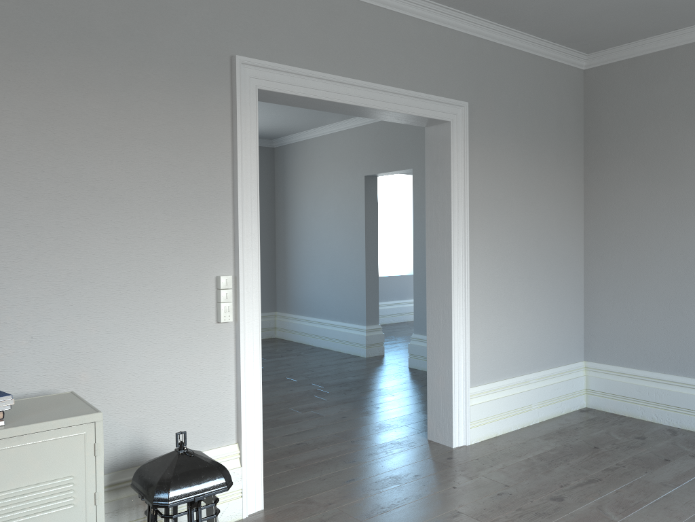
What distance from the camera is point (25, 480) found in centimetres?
187

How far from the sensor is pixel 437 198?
3890 millimetres

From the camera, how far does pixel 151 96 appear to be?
2.63 meters

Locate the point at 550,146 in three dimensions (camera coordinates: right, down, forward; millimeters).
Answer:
(1512, -822, 4478)

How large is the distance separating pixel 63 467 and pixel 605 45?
4364 millimetres

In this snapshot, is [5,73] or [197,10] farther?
[197,10]

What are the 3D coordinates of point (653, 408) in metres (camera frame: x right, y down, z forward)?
(2.20, 1.09, 4.33)

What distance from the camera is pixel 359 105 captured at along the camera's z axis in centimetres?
333

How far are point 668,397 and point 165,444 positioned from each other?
11.3ft

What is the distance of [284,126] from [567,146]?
3.74 m

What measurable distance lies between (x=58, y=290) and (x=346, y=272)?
4916 millimetres

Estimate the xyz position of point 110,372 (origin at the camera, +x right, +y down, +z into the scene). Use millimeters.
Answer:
(-995, 486, 2532)

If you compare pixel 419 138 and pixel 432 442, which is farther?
pixel 419 138

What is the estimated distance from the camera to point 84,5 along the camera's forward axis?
2451 mm

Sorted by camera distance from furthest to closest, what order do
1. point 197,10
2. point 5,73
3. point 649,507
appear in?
point 649,507 > point 197,10 > point 5,73

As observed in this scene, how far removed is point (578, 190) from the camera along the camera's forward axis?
186 inches

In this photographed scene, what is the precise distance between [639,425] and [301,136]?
5.24 metres

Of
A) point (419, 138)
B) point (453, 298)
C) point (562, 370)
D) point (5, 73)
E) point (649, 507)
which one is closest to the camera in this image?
point (5, 73)

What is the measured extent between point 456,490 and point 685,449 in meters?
1.64

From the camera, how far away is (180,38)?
2702mm

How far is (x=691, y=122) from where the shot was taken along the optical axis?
4120 millimetres

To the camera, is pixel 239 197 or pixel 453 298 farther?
pixel 453 298

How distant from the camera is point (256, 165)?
116 inches
